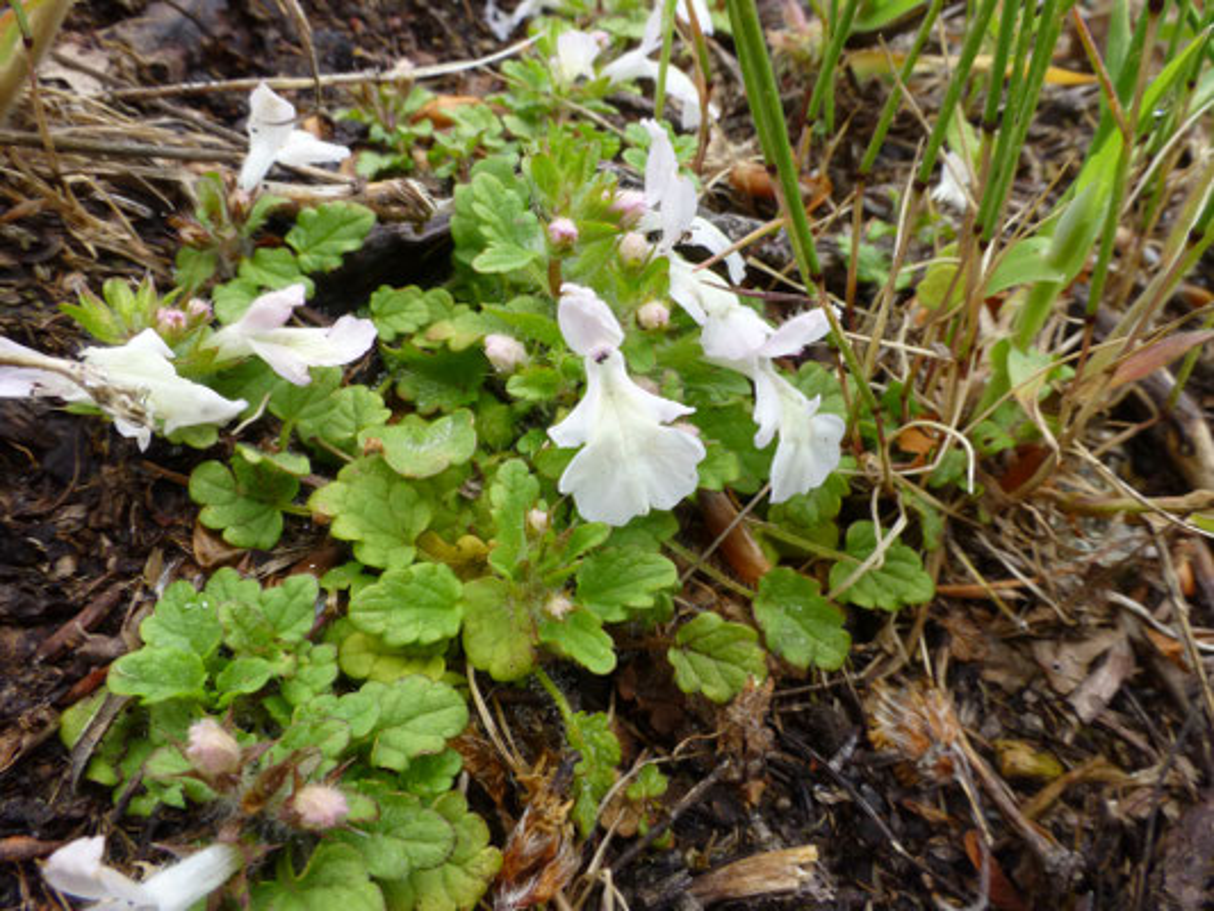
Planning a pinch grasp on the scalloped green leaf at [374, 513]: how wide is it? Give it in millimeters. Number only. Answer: 12
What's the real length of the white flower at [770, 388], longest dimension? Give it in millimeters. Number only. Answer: 31
